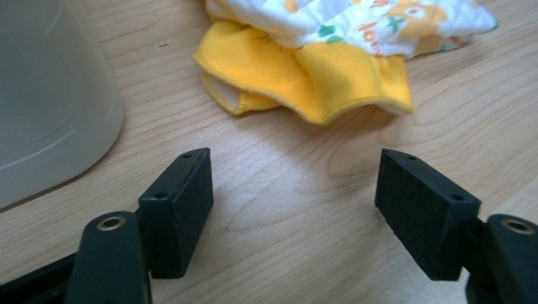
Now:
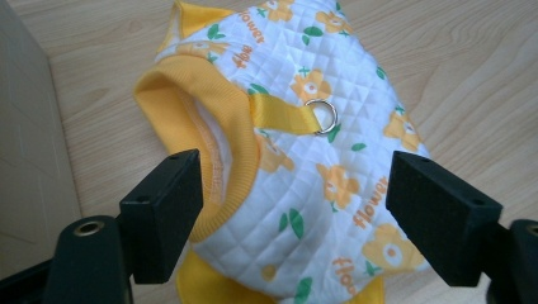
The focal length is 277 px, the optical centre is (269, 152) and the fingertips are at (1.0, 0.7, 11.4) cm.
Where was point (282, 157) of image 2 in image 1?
out of view
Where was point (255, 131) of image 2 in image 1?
out of view
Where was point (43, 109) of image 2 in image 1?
out of view
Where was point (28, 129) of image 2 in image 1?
out of view
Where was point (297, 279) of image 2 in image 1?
[320, 23]
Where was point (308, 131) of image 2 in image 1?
out of view
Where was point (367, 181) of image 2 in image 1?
out of view
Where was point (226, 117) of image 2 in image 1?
out of view
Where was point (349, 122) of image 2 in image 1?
out of view
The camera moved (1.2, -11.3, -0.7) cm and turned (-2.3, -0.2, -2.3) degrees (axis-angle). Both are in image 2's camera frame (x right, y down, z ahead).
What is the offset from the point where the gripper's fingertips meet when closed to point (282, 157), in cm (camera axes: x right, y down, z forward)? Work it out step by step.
In image 1: out of view, so can't triangulate
Depth ≈ 13.8 cm
Right of the camera = (x - centre x) × depth / focal length = (282 - 269) × 13.8 / 277 = 0.6 cm
Down from the camera = (y - centre y) × depth / focal length = (157 - 152) × 13.8 / 277 = 0.2 cm
Offset = (right, down, depth) - fingertips = (0.6, 0.2, 13.8) - (1.0, 0.7, 11.4) = (-0.4, -0.5, 2.4) cm
Is that point where the fingertips would close? no
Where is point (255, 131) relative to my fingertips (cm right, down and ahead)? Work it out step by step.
In image 1: out of view, so can't triangulate
Depth ≈ 14.1 cm
Right of the camera = (x - centre x) × depth / focal length = (255 - 269) × 14.1 / 277 = -0.7 cm
Down from the camera = (y - centre y) × depth / focal length = (131 - 152) × 14.1 / 277 = -1.1 cm
Offset = (right, down, depth) - fingertips = (-0.7, -1.1, 14.1) - (1.0, 0.7, 11.4) = (-1.7, -1.8, 2.7) cm
Is that point where the fingertips would close? no
